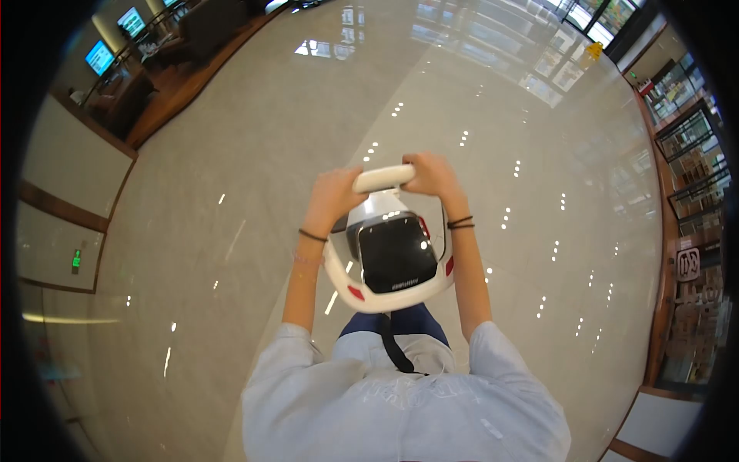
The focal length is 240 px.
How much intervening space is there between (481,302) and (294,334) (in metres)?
0.315

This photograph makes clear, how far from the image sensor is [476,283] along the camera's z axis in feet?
1.224

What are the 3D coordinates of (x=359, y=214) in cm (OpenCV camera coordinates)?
(-4.6, -6.2, 56.8)

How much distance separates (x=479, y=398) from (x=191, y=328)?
1945 millimetres

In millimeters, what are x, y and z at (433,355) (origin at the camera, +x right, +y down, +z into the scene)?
(134, 275, 510)

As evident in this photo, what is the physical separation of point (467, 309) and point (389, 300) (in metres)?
0.139

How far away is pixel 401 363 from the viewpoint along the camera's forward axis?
45.8 cm

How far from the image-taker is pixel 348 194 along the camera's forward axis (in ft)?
1.270

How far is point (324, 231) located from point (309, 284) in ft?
0.287

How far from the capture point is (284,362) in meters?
0.291

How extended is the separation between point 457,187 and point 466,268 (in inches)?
5.43

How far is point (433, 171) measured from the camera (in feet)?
1.256

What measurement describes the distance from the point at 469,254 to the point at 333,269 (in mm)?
234

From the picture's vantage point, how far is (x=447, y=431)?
0.180 m

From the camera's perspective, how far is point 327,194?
0.377 metres

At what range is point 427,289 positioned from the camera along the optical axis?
1.389 feet

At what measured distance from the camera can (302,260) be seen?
1.169 feet

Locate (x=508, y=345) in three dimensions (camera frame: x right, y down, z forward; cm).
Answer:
(19.8, 15.9, 29.3)
